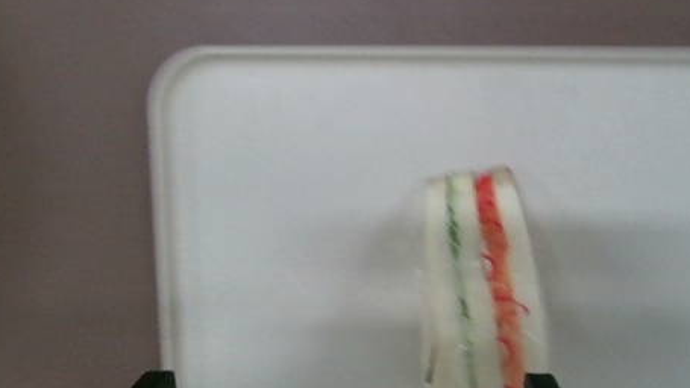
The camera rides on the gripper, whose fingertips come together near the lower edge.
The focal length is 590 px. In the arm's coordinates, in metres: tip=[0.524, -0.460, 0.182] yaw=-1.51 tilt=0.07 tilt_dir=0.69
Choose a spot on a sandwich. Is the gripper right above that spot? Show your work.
Sandwich: pixel (478, 306)
Going straight down, the gripper lands at: (388, 251)
Offset right in the picture ≈ 0.047 m
Offset up in the picture ≈ -0.018 m
Picture right, in the arm's axes = (cos(yaw), sin(yaw)) = (cos(-1.51), sin(-1.51)) = (0.061, -0.998)
Picture up, in the arm's axes = (-sin(yaw), cos(yaw)) = (0.998, 0.061)
Move = offset right × picture right + offset up × picture up = 0.047 × (0.061, -0.998) + (-0.018) × (0.998, 0.061) = (-0.015, -0.048) m
Target = tip + move = (0.524, -0.460) + (-0.015, -0.048) = (0.509, -0.508) m
Length of the move = √((-0.015)² + (-0.048)²) = 0.050 m
Lined up (within 0.02 m)? 0.050 ≥ 0.02, so no
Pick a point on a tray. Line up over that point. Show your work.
Tray: pixel (290, 202)
Going straight down, the gripper lands at: (388, 251)
Offset right in the picture ≈ -0.054 m
Offset up in the picture ≈ 0.028 m
Picture right, in the arm's axes = (cos(yaw), sin(yaw)) = (cos(-1.51), sin(-1.51)) = (0.061, -0.998)
Picture up, in the arm's axes = (-sin(yaw), cos(yaw)) = (0.998, 0.061)
Move = offset right × picture right + offset up × picture up = -0.054 × (0.061, -0.998) + 0.028 × (0.998, 0.061) = (0.025, 0.056) m
Target = tip + move = (0.524, -0.460) + (0.025, 0.056) = (0.549, -0.404) m
Length of the move = √(0.025² + 0.056²) = 0.061 m
Already lined up (within 0.02 m)? 0.061 ≥ 0.02, so no
